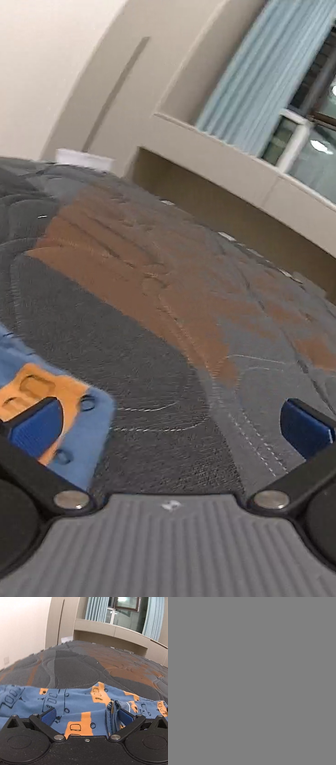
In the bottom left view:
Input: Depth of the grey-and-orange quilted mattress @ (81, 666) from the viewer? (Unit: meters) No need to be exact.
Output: Close to 0.38 m.
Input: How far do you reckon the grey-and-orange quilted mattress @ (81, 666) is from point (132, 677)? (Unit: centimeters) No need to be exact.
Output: 23 cm or so.
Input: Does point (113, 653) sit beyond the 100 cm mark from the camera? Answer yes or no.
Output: No
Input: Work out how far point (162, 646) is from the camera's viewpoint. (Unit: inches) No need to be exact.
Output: That's 51 in.
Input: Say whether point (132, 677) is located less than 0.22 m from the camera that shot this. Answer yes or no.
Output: No
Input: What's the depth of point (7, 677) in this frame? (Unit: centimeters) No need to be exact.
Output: Close to 24 cm.
